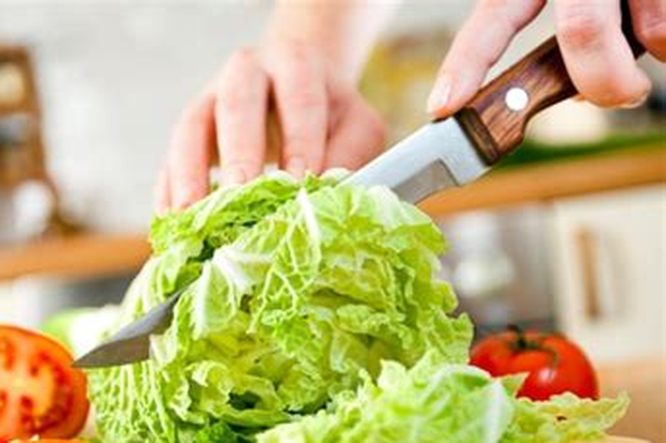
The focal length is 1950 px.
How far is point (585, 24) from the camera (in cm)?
83.3
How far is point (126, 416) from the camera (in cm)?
85.2
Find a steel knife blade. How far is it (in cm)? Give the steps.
Location: (392, 169)
Edges: (78, 366), (465, 138)
Size in the image = sqrt((465 - 78)^2 + (366 - 138)^2) = 449 px
Real size: about 19.2 cm
Depth = focal length * real size / size in the image = 1950 * 19.2 / 449 = 83.4 cm
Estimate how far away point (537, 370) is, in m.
0.935
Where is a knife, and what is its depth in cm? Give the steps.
Location: (415, 165)
Edges: (78, 366), (632, 33)
Size in the image = sqrt((632 - 78)^2 + (366 - 33)^2) = 646 px
Real size: about 27.9 cm
Depth = focal length * real size / size in the image = 1950 * 27.9 / 646 = 84.2 cm
